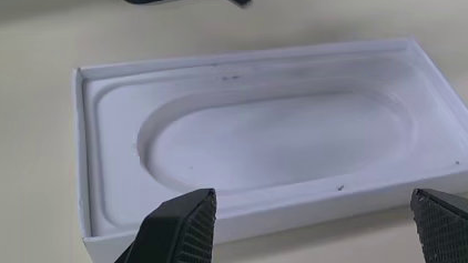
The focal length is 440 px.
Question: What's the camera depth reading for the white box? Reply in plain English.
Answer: From where the picture was taken, the white box is about 213 mm away.

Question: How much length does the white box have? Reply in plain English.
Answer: A ruler laid along the white box would read about 181 mm.

